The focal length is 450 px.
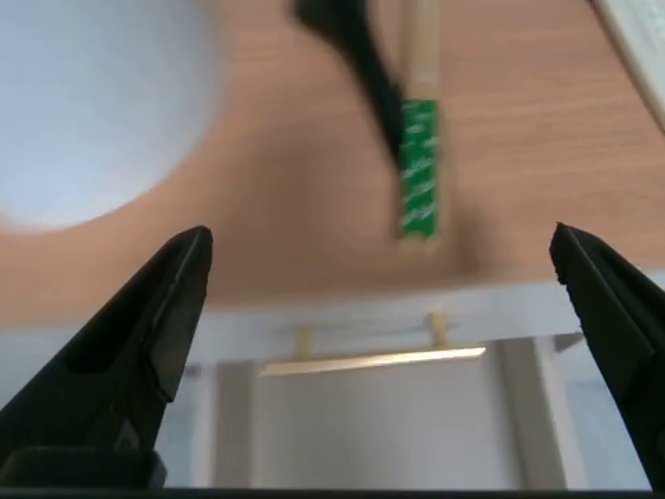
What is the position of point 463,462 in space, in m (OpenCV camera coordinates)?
(0.153, 0.248, 0.518)

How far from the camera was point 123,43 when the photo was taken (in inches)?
6.65

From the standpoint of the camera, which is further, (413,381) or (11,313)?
(413,381)

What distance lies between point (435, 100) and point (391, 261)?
85 mm

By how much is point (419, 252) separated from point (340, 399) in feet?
1.34

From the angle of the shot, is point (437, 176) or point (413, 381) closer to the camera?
point (437, 176)

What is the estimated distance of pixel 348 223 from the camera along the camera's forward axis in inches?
8.42

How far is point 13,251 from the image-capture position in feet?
0.75

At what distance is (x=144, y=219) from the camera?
227mm

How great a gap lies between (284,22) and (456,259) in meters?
0.18

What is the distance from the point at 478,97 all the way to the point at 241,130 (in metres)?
0.13

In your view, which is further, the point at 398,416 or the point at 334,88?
the point at 398,416

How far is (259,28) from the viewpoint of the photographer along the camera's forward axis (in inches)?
10.95

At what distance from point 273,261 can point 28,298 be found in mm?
118

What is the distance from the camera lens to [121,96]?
0.595ft

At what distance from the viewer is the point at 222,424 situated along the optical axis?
454 millimetres

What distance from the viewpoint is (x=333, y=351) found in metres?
0.33

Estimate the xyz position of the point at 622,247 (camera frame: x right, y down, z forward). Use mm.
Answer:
(130, -1, 196)

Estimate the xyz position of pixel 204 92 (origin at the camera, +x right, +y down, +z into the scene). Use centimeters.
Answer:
(-6.2, -7.7, 22.3)

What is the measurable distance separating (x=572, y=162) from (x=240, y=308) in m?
0.17

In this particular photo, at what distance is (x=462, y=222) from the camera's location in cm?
20.7
